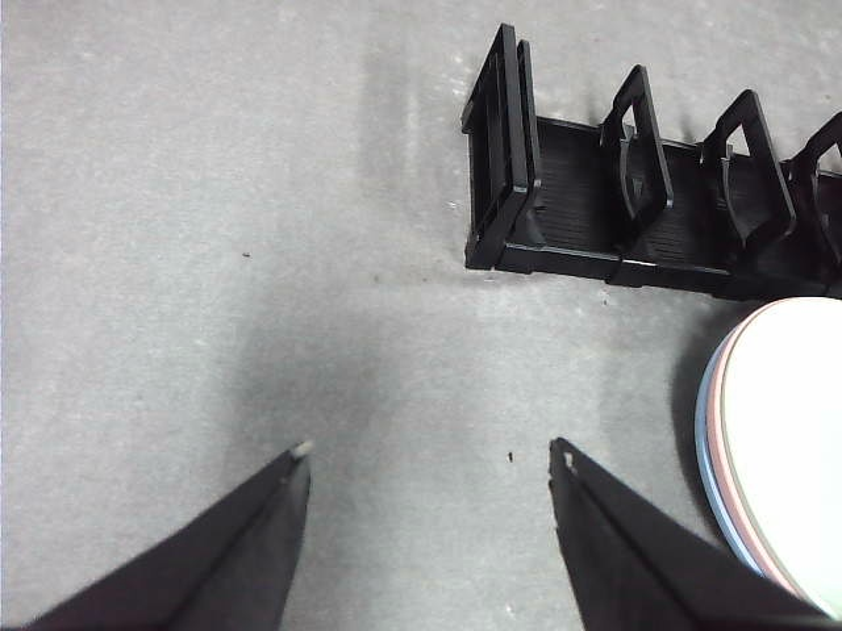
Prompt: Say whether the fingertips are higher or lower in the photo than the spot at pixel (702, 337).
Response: lower

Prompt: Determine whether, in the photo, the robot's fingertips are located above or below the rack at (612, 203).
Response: below

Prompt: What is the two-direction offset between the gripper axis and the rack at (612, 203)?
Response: right by 12 cm and up by 0 cm

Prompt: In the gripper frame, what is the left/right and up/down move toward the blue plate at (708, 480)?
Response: right by 14 cm and down by 12 cm

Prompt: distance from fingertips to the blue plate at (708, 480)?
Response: 25 cm

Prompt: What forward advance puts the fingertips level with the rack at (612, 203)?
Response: 29 cm

